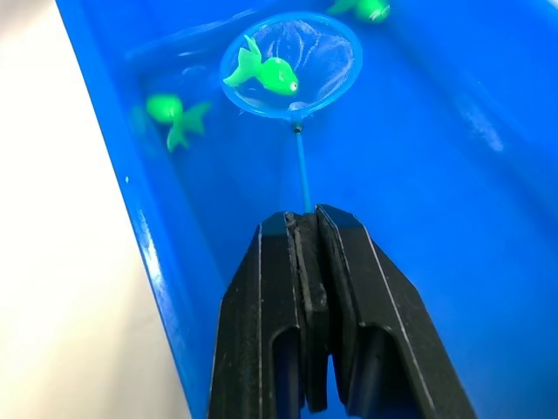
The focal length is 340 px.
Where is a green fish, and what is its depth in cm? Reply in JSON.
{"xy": [275, 74], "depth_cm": 17.0}
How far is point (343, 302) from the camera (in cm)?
6.1
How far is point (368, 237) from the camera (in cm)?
7.2
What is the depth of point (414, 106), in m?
0.191
